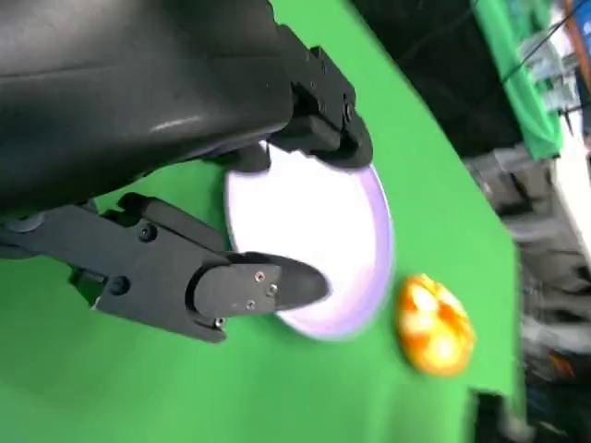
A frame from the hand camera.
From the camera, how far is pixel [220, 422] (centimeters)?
22.9cm
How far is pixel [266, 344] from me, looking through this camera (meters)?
0.267m
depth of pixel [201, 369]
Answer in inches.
9.0in
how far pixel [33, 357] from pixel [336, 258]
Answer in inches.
9.2in
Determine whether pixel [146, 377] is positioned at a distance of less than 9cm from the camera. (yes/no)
no
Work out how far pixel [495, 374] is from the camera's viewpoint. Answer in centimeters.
52.5cm
